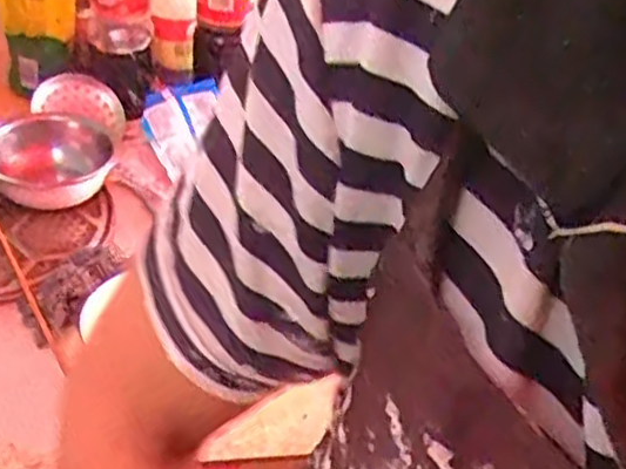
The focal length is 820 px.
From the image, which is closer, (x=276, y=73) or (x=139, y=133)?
(x=276, y=73)

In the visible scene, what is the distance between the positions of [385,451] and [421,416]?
24mm

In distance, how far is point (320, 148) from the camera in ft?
0.824

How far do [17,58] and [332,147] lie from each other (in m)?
0.831

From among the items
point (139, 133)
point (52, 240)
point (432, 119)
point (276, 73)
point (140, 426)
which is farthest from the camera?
point (139, 133)

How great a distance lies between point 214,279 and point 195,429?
9.3 cm

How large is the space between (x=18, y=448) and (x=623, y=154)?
611mm

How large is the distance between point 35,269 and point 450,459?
0.670m

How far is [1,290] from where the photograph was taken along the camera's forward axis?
79.7 centimetres

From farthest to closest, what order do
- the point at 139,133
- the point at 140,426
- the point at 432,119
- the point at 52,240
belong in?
the point at 139,133 > the point at 52,240 > the point at 140,426 > the point at 432,119

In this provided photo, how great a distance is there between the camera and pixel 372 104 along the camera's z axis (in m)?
0.236

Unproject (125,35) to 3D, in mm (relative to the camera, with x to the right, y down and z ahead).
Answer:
(-219, -232, 938)

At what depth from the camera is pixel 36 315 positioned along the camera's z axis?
30.33 inches

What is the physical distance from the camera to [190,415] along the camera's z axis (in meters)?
0.350

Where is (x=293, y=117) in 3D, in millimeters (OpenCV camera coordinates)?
(-6, -36, 254)

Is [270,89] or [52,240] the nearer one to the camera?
[270,89]

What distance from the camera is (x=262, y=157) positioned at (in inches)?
10.46

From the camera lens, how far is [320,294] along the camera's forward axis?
27.4 centimetres

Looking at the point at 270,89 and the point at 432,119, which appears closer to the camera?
the point at 432,119

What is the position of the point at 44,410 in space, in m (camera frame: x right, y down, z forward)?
(-0.237, 0.156, 0.697)

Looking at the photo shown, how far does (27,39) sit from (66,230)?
0.903ft

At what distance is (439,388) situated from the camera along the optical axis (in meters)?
0.222

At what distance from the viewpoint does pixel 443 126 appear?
0.743ft
